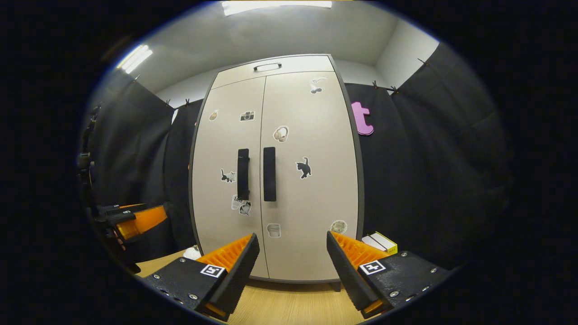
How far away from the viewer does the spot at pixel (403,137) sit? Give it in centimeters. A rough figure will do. Around 72 cm.
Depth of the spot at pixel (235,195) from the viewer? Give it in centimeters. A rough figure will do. It's 38 cm away.
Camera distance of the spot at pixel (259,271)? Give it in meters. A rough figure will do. Its depth is about 0.34 m.
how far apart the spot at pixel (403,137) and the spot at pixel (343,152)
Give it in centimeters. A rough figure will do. Approximately 73 cm.
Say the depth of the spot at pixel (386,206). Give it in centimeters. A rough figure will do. The depth is 68 cm.
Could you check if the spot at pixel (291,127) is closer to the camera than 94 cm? Yes.
